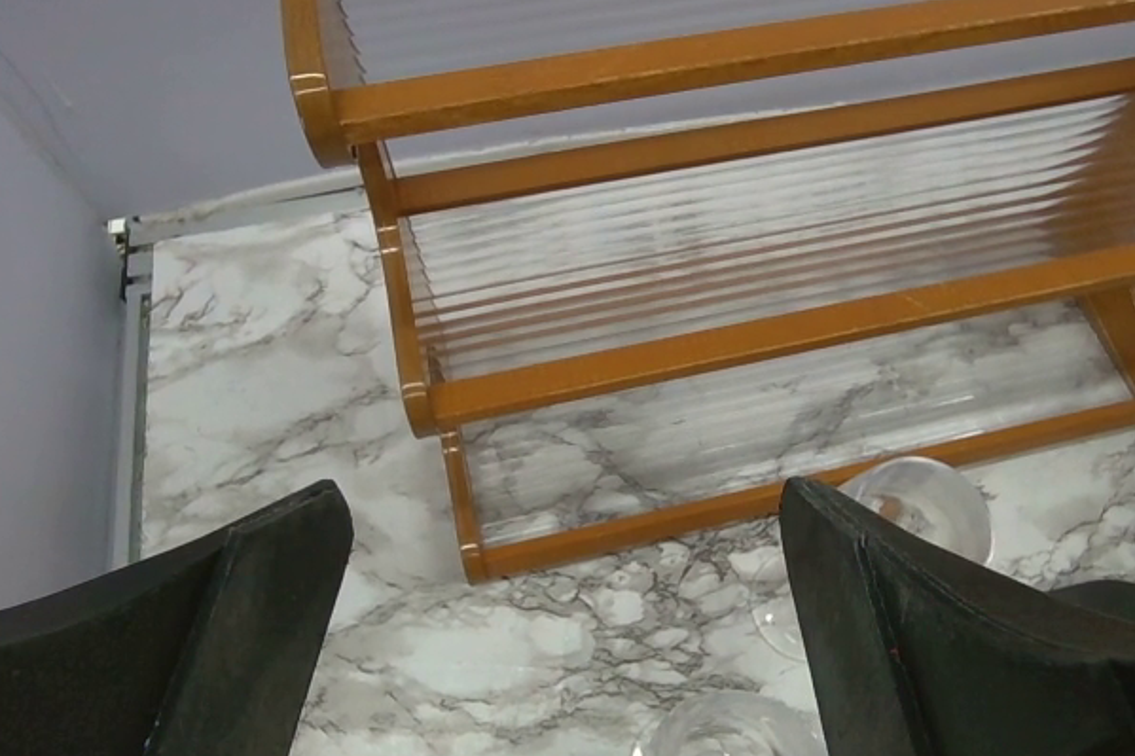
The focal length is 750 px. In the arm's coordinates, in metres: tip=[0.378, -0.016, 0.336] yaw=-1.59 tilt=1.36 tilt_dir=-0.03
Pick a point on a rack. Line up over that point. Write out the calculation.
Rack: at (603, 270)
Where the gripper would land: (572, 692)
Offset right in the picture ≈ 0.021 m
Offset up in the picture ≈ 0.299 m
Picture right, in the arm's axes = (cos(yaw), sin(yaw)) = (cos(-1.59), sin(-1.59)) = (-0.019, -1.000)
Picture up, in the arm's axes = (-sin(yaw), cos(yaw)) = (1.000, -0.019)
Move = offset right × picture right + offset up × picture up = 0.021 × (-0.019, -1.000) + 0.299 × (1.000, -0.019) = (0.299, -0.027) m
Target = tip + move = (0.378, -0.016) + (0.299, -0.027) = (0.677, -0.043) m
Distance to move = √(0.299² + (-0.027)²) = 0.300 m
Lined up to begin with (within 0.02 m)? 0.300 ≥ 0.02, so no
